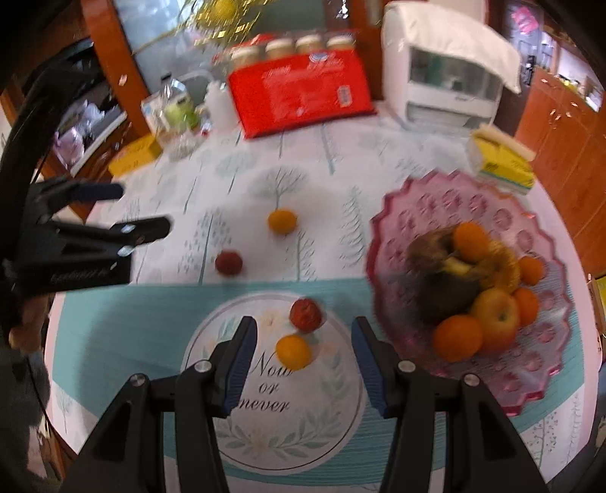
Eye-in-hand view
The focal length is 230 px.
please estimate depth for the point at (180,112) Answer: approx. 43.1 cm
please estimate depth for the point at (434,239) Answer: approx. 19.8 cm
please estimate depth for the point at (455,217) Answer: approx. 24.2 cm
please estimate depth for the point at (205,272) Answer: approx. 28.1 cm
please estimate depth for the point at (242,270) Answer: approx. 27.6 cm
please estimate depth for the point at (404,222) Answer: approx. 22.7 cm
